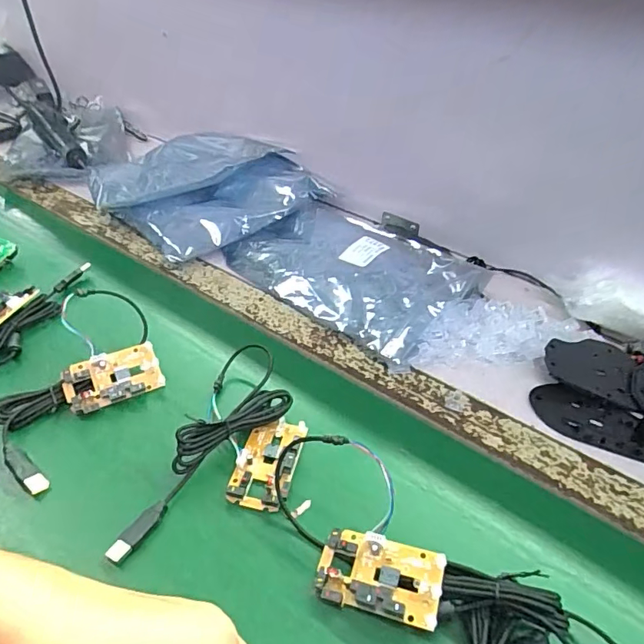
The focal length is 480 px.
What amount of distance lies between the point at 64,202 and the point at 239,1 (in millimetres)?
389

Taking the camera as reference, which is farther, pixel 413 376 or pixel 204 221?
pixel 204 221

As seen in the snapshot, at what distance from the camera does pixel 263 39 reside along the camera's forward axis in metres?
0.751

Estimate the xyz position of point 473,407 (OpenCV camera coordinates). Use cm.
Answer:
(13.8, 7.8, 44.1)

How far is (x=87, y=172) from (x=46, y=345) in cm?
36.0

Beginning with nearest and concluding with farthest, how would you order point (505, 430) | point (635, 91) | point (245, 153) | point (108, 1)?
1. point (505, 430)
2. point (635, 91)
3. point (245, 153)
4. point (108, 1)

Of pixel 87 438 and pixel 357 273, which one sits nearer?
pixel 87 438

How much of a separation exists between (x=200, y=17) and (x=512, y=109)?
0.509m

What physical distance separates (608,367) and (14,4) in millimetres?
1390

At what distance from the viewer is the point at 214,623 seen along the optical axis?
0.232m

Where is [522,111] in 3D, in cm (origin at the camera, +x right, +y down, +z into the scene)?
(24.9, -26.2, 59.9)

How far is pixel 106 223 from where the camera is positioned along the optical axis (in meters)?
0.671

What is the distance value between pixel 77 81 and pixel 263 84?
449mm

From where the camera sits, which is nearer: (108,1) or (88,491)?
(88,491)

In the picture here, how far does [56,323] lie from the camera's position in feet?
1.658

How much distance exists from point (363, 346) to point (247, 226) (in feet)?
0.848

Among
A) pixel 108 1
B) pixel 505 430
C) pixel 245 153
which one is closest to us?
pixel 505 430

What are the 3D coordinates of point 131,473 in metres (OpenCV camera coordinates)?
(-0.148, 0.118, 0.375)

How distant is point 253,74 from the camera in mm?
834

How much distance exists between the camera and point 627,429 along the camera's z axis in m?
0.438

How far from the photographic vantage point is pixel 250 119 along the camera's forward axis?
930mm

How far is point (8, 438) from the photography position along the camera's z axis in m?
0.381

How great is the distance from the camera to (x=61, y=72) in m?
1.007
